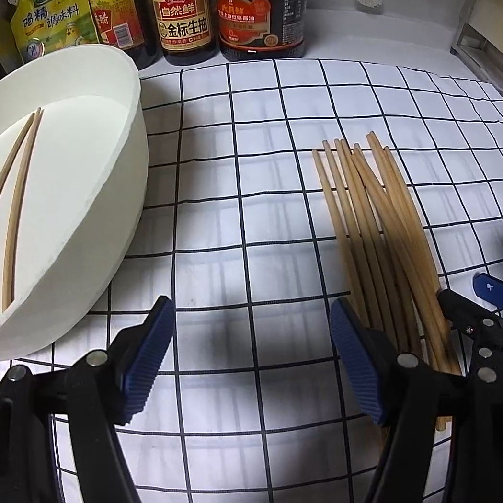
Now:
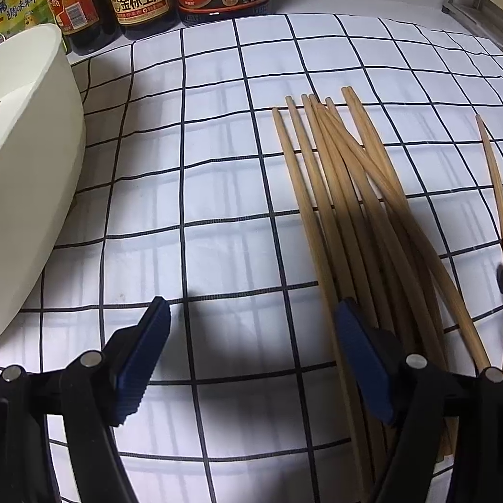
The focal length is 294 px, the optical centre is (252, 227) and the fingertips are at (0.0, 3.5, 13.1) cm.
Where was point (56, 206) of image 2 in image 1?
[132, 222]
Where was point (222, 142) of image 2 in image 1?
[273, 177]
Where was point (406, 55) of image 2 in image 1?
[418, 104]
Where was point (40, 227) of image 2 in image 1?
[119, 240]
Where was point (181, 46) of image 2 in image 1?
[228, 81]
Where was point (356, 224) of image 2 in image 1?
[377, 250]
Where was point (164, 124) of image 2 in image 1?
[219, 155]
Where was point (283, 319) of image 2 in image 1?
[324, 320]
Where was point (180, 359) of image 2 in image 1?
[245, 350]
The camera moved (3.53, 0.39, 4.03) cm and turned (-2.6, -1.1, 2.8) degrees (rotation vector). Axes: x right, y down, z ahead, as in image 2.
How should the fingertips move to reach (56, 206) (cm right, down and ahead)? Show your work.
Same point in image 1: (132, 222)
Lens distortion: too large to triangulate
Depth by eye ≈ 13.4 cm
Right of the camera ≈ -10.7 cm
Down from the camera ≈ -1.1 cm
From the fingertips = (right, down, depth) - fingertips = (-10.7, -1.1, 13.4) - (0.0, 3.5, 13.1) = (-10.7, -4.6, 0.3) cm
Between the fingers? no
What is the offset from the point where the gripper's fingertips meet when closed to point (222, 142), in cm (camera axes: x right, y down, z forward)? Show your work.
Same point in image 1: (273, 177)
Lens distortion: small
Corrected for the turn = (273, 177) rotated by (2.6, 1.1, -2.8) degrees = (276, 162)
Shift in x = 276 - 222 = 54 px
Pixels from centre = 276 - 252 = 24 px
Depth = (focal length × move right - pixels from centre × move ahead) / shift = (294 × 3.53 - 24 × 4.03) / 54 = (1037.82 - 96.72) / 54 = 941.1 / 54 = 17.4 cm
Right of the camera ≈ -1.9 cm
Down from the camera ≈ -5.2 cm
From the fingertips = (right, down, depth) - fingertips = (-1.9, -5.2, 17.4) - (0.0, 3.5, 13.1) = (-1.9, -8.7, 4.3) cm
Between the fingers? no
